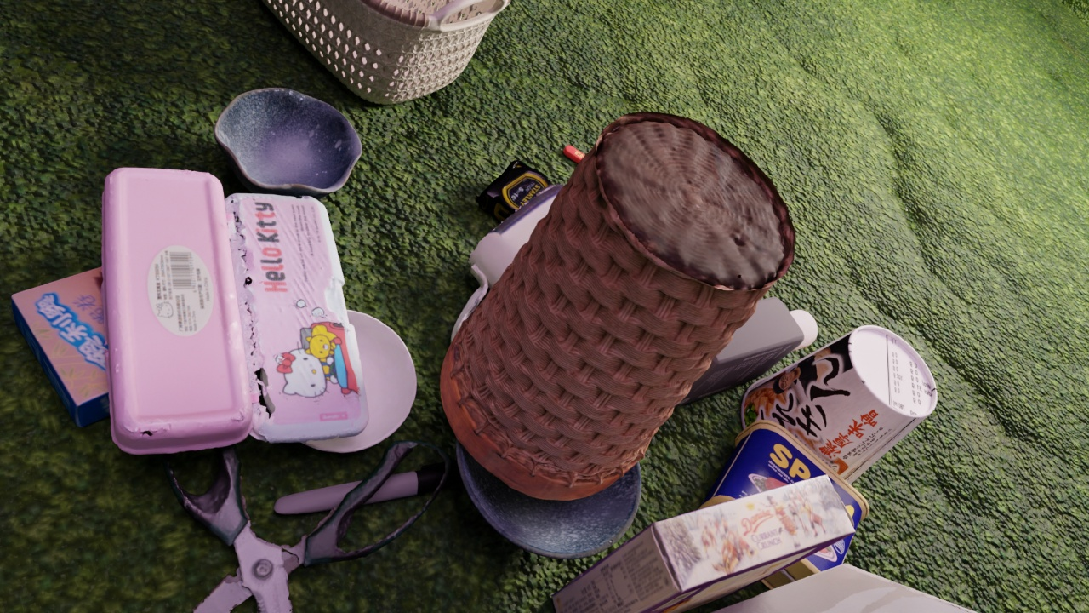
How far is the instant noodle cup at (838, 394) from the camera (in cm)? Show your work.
Endpoints: (741, 423), (935, 384)
Actual size ≈ 16.9 cm
Apparent size = √((935 - 741)² + (423 - 384)²) = 198 px
Focal length ≈ 780 px
Depth = focal length · actual size / apparent size = 780 · 16.9 / 198 = 66.6 cm
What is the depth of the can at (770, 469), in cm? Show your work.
Endpoints: (727, 460), (842, 561)
Actual size ≈ 12.2 cm
Apparent size = √((842 - 727)² + (561 - 460)²) = 153 px
Depth = focal length · actual size / apparent size = 780 · 12.2 / 153 = 62.2 cm
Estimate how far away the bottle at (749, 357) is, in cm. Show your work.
Endpoints: (680, 404), (815, 321)
Actual size ≈ 14.0 cm
Apparent size = √((815 - 680)² + (404 - 321)²) = 158 px
Depth = focal length · actual size / apparent size = 780 · 14.0 / 158 = 69.1 cm
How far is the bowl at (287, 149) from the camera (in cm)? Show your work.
Endpoints: (217, 142), (361, 142)
Actual size ≈ 11.5 cm
Apparent size = 361 - 217 = 144 px
Depth = focal length · actual size / apparent size = 780 · 11.5 / 144 = 62.3 cm
